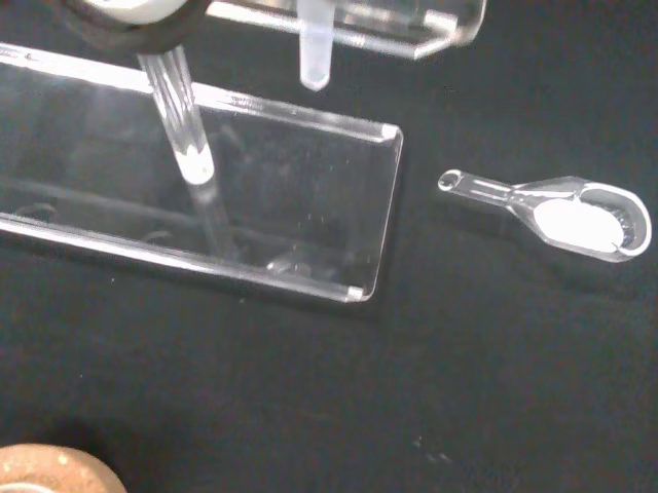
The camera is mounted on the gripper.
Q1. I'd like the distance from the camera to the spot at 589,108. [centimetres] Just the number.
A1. 34.9

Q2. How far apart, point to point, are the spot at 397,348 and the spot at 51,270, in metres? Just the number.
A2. 0.169

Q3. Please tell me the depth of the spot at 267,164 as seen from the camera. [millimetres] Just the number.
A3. 326

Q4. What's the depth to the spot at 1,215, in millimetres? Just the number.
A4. 310

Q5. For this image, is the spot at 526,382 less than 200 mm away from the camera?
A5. no

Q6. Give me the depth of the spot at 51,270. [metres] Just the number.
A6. 0.303

